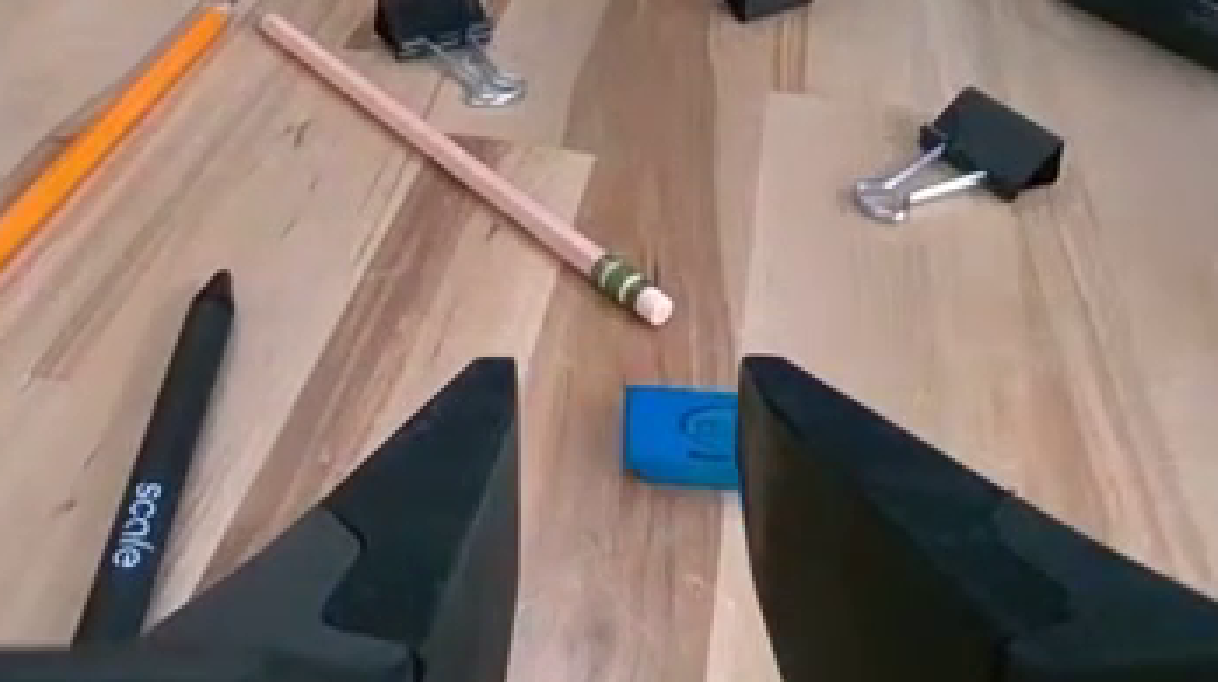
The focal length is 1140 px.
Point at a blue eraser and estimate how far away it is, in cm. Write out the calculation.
Location: (680, 424)
Edge pixels: (680, 389), (680, 484)
Size in pixels = 484 − 389 = 95 px
Actual size ≈ 1.9 cm
Depth = focal length × actual size ÷ size in pixels = 1140 × 1.9 ÷ 95 = 22.8 cm
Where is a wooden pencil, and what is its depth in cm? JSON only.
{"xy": [610, 274], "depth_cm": 25.9}
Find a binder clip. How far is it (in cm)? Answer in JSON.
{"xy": [432, 26], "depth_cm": 35.0}
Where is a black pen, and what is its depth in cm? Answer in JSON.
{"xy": [176, 442], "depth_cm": 21.4}
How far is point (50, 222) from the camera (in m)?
0.277
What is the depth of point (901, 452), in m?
0.083
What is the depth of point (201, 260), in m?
0.266
